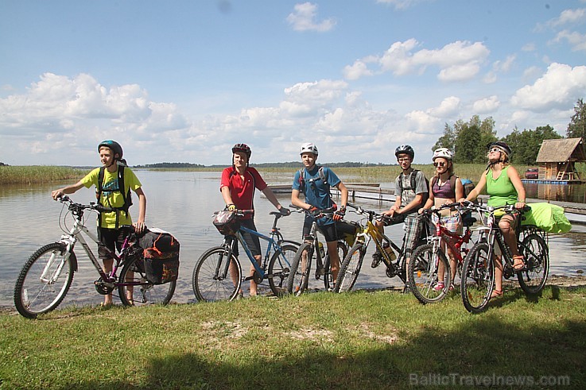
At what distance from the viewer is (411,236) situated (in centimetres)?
602

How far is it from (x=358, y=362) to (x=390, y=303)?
1.82 meters

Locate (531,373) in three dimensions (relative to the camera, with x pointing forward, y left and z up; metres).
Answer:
(3.43, -1.83, -1.37)

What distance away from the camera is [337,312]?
4.92 m

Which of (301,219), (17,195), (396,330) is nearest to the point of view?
(396,330)

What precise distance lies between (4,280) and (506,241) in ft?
26.9

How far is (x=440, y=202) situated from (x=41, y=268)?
481 cm

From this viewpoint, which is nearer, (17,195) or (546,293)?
(546,293)

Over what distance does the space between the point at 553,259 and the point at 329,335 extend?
7.86m

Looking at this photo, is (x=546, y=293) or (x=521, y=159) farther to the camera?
(x=521, y=159)

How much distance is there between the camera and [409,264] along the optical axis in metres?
5.15

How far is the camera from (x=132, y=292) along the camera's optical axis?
5.60 metres

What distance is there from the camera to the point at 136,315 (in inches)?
190

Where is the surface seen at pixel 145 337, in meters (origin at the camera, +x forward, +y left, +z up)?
(4.12, 1.36, -1.31)

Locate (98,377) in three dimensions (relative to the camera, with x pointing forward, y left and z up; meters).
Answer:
(3.29, 1.43, -1.34)

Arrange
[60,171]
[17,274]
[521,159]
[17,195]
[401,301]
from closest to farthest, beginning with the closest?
1. [401,301]
2. [17,274]
3. [17,195]
4. [60,171]
5. [521,159]

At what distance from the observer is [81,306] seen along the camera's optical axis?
19.9 feet

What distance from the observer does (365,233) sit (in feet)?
18.7

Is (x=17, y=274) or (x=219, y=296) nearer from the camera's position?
(x=219, y=296)

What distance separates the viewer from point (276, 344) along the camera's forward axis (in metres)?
3.99

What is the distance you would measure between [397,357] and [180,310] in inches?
100.0

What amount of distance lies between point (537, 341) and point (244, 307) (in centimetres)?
297

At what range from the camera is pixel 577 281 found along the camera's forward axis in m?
7.11
